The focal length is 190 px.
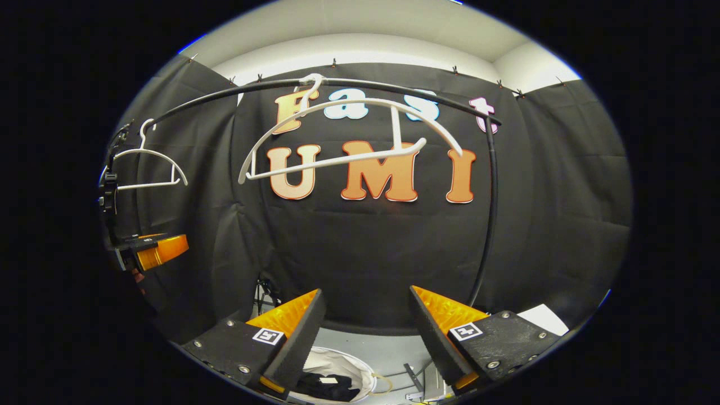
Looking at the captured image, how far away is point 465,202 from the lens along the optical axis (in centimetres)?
82.5

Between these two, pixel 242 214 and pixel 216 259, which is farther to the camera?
pixel 242 214

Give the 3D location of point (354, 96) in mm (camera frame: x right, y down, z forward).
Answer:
(-40, -712, 850)

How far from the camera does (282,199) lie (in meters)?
0.924

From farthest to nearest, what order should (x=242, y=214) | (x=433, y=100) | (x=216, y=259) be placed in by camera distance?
(x=242, y=214), (x=216, y=259), (x=433, y=100)

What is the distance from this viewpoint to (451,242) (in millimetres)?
833

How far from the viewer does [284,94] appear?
85.5 cm

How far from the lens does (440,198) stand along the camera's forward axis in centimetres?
83.3

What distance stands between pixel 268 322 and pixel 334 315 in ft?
3.710

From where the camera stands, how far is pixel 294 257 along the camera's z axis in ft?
3.108

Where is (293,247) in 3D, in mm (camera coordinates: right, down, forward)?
(-379, 261, 936)

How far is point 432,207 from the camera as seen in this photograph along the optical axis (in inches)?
32.92

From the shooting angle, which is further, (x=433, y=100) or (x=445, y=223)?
(x=445, y=223)

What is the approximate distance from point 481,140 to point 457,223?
0.563 m

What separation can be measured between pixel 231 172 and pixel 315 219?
62.1 centimetres

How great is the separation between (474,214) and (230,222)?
1365 millimetres

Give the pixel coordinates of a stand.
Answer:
[264, 295]

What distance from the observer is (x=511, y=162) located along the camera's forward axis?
78.9 centimetres
